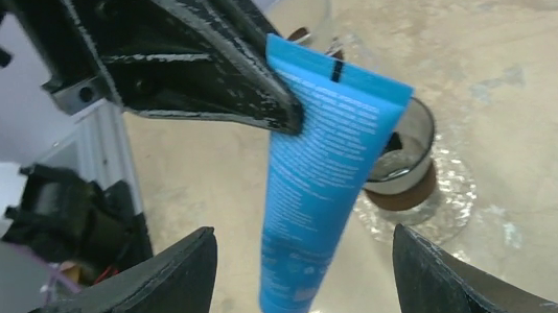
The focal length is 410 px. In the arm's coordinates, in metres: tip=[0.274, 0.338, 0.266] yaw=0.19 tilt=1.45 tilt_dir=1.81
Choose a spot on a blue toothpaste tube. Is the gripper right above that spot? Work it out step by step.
Blue toothpaste tube: at (321, 167)
Spot straight below the gripper: (317, 249)
Gap right in the image ~ 0.015 m
Gap up in the image ~ 0.012 m
Image right, in the arm's axes = (cos(yaw), sin(yaw)) = (cos(0.19), sin(0.19)) = (0.982, 0.189)
Image up, in the arm's axes = (-sin(yaw), cos(yaw)) = (-0.189, 0.982)
Move = gap right * image right + gap up * image up = 0.015 * (0.982, 0.189) + 0.012 * (-0.189, 0.982) = (0.012, 0.015) m
New position = tip + move = (0.274, 0.338) + (0.012, 0.015) = (0.286, 0.353) m
Distance to move = sqrt(0.012**2 + 0.015**2) = 0.019 m
Lined up (within 0.02 m)? 0.019 < 0.02, so yes
